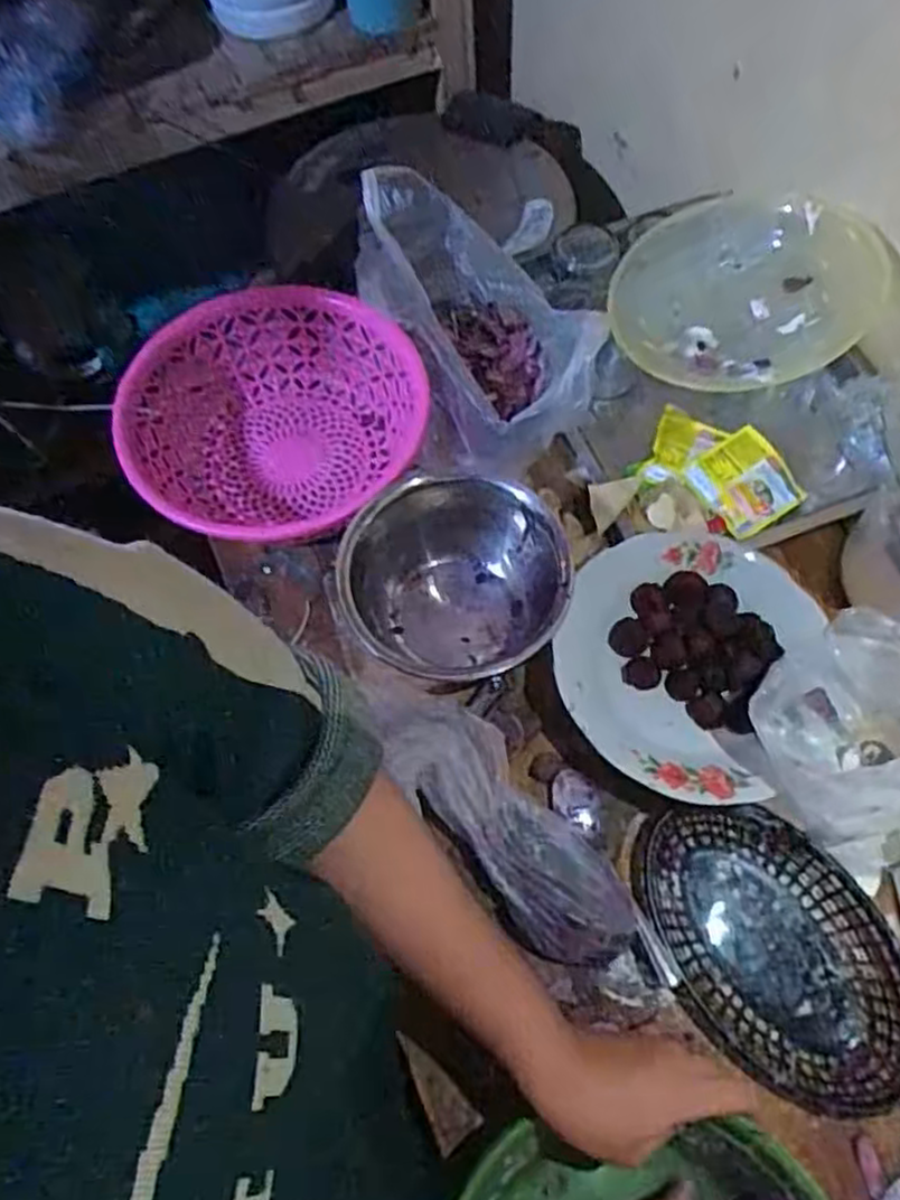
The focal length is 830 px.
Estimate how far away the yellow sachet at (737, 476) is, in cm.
75.0
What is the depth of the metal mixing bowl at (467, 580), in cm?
67.0
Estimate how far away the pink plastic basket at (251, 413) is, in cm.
77.0
